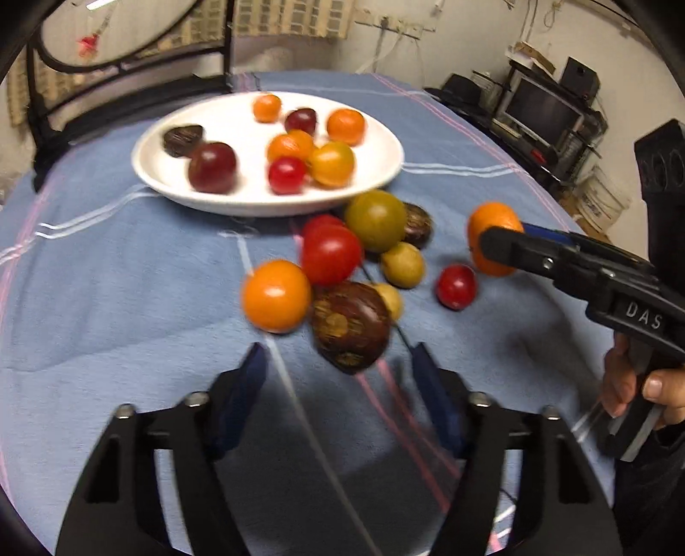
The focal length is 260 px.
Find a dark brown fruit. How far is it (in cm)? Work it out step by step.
Location: (351, 327)
Endpoints: (338, 284), (365, 369)
Span in the image = √((365 − 338)² + (369 − 284)²) = 89 px
Actual span ≈ 4.3 cm
Distance from the camera = focal length × actual span ÷ span in the image = 260 × 4.3 ÷ 89 = 12.6 cm
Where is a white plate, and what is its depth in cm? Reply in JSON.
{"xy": [171, 188], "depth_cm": 13.3}
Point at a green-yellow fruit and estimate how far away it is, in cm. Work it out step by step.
Location: (376, 220)
Endpoints: (359, 194), (397, 243)
Span in the image = √((397 − 359)² + (243 − 194)²) = 62 px
Actual span ≈ 3.8 cm
Distance from the camera = focal length × actual span ÷ span in the image = 260 × 3.8 ÷ 62 = 15.9 cm
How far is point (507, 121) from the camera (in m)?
1.049
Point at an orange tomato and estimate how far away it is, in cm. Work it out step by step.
Location: (276, 296)
Endpoints: (260, 329), (293, 263)
Span in the image = √((293 − 260)² + (329 − 263)²) = 74 px
Actual span ≈ 3.6 cm
Distance from the camera = focal length × actual span ÷ span in the image = 260 × 3.6 ÷ 74 = 12.6 cm
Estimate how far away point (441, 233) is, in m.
0.206
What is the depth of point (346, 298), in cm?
12.0
